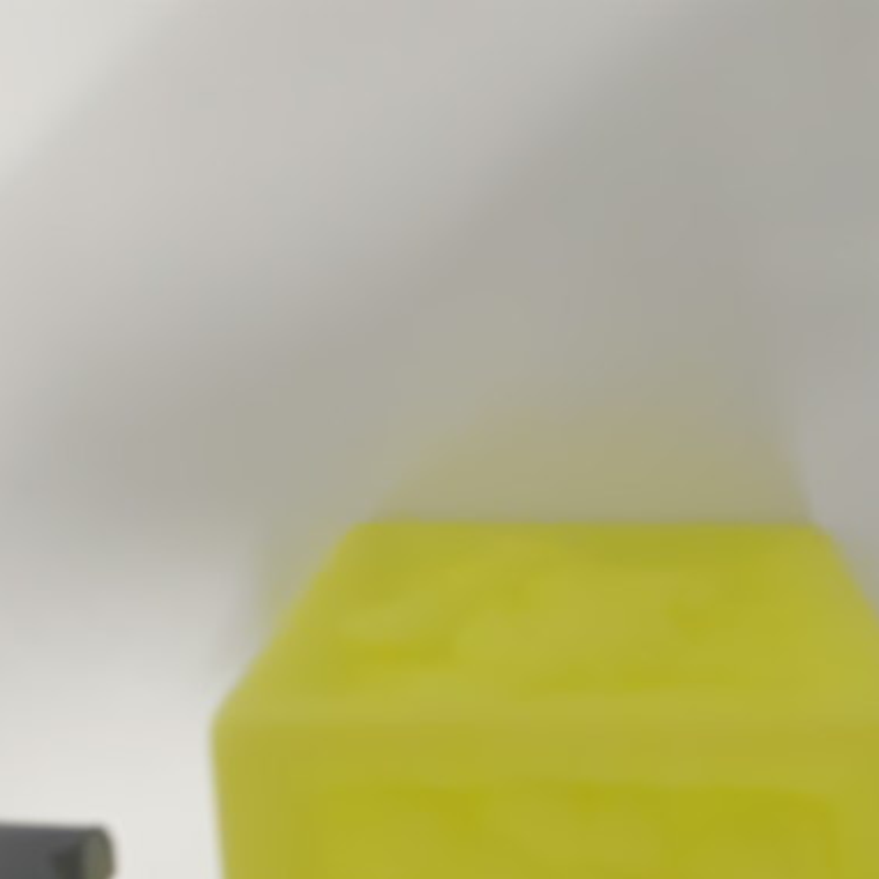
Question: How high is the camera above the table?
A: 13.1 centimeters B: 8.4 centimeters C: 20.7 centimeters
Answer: A: 13.1 centimeters

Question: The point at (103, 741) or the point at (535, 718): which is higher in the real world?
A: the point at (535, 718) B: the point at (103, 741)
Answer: A: the point at (535, 718)

